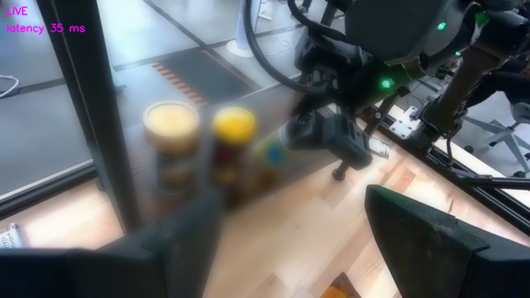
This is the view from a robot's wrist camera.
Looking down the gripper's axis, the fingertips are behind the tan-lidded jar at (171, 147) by 7.0 inches.
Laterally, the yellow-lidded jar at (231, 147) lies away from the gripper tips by 2.1 inches left.
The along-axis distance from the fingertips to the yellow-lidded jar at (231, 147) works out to 8.0 inches.
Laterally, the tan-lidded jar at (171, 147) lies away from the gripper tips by 4.5 inches left.
